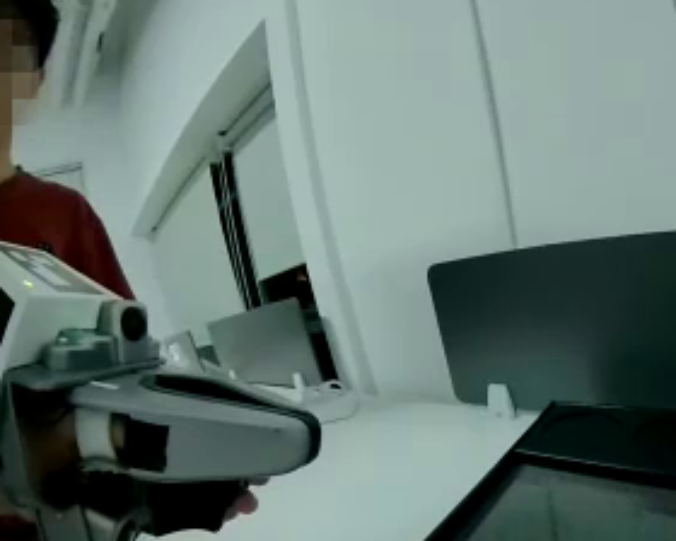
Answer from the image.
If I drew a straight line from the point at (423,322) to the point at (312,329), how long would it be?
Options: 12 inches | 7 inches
12 inches
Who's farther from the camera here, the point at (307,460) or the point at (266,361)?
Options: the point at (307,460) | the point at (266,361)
the point at (266,361)
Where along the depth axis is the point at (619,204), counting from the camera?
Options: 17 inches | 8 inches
17 inches
